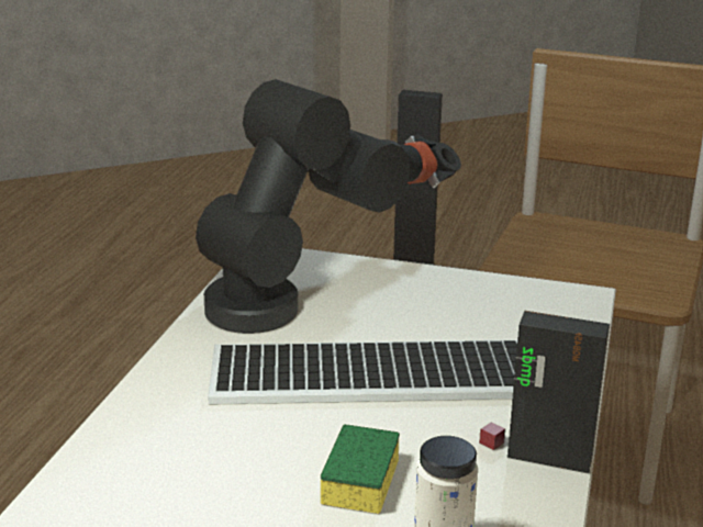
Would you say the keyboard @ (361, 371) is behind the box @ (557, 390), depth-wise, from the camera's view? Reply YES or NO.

YES

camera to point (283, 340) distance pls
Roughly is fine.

5 feet

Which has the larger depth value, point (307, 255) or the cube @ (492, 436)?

point (307, 255)

